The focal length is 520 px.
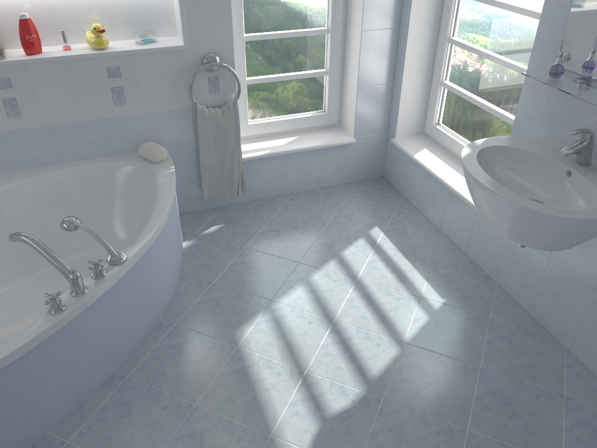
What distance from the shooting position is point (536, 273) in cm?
239

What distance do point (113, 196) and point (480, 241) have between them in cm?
199

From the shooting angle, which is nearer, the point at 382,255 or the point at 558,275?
the point at 558,275

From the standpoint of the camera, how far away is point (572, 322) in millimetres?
2240

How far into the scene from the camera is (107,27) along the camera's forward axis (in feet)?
8.81

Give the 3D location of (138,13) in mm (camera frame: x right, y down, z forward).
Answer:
(-836, -1101, 2700)

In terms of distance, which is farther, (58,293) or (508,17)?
(508,17)

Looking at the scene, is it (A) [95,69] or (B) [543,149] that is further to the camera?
(A) [95,69]

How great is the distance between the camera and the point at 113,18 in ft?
8.77

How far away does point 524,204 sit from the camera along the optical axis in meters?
1.70

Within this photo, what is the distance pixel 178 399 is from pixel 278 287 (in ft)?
2.57

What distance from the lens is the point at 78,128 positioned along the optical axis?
2.71m

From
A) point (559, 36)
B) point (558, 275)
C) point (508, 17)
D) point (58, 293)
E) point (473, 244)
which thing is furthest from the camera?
point (473, 244)

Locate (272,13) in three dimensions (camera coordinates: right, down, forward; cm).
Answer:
(-15, -121, 296)

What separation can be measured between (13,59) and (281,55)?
56.5 inches

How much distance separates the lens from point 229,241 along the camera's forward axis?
296cm

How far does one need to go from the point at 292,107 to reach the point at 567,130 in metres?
1.71

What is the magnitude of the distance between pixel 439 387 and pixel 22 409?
158cm

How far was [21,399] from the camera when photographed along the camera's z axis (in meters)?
1.79

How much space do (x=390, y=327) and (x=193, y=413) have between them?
3.14 feet

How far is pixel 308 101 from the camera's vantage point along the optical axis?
3338 millimetres

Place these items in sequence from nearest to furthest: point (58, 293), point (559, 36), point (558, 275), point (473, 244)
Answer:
point (58, 293), point (559, 36), point (558, 275), point (473, 244)

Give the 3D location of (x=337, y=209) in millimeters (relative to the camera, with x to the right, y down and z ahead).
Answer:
(248, -94, 3260)
